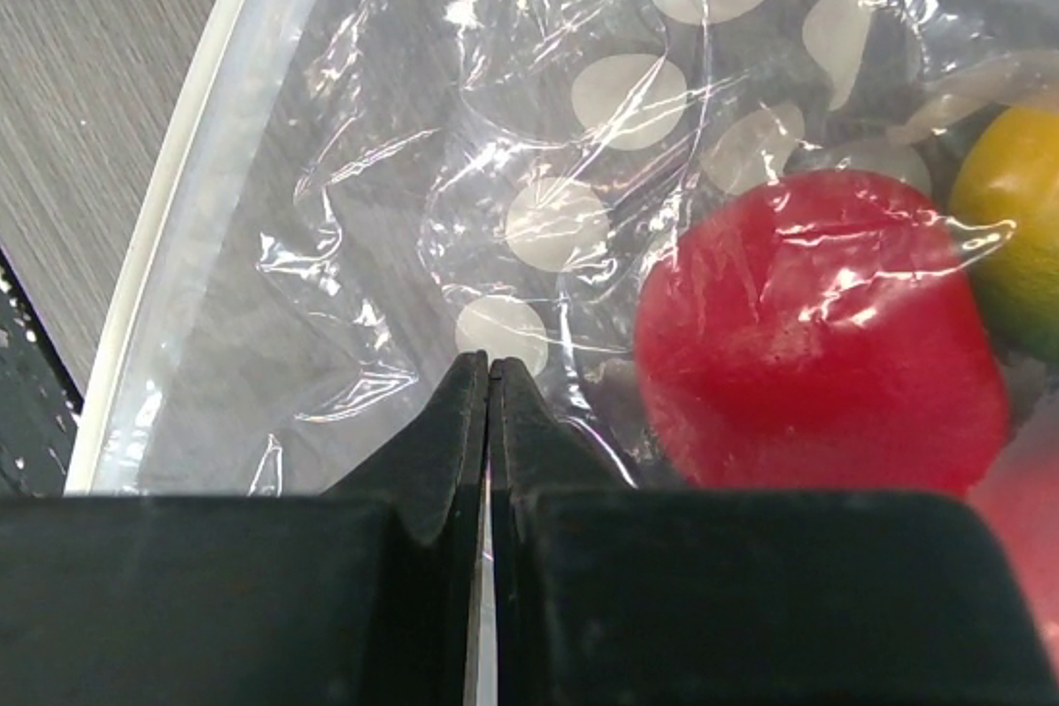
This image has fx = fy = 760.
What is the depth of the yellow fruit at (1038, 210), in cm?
15.3
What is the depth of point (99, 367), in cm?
27.1
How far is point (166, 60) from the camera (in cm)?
24.0
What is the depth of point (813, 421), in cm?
15.0
